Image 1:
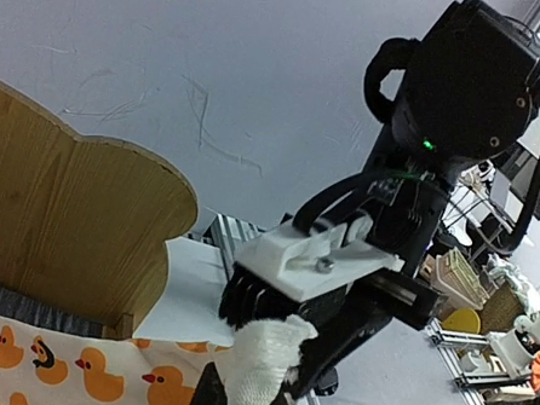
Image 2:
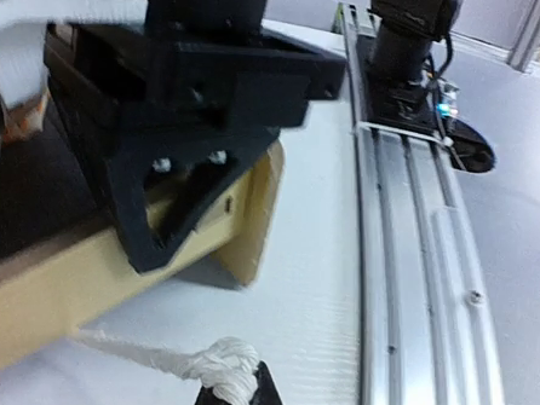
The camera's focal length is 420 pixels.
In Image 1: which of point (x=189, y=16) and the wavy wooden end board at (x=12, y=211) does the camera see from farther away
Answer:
Point (x=189, y=16), it's more distant.
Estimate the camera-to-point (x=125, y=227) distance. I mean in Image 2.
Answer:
It's 0.133m away.
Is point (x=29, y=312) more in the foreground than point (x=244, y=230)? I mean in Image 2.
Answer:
yes
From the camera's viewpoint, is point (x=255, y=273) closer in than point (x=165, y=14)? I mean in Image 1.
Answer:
yes
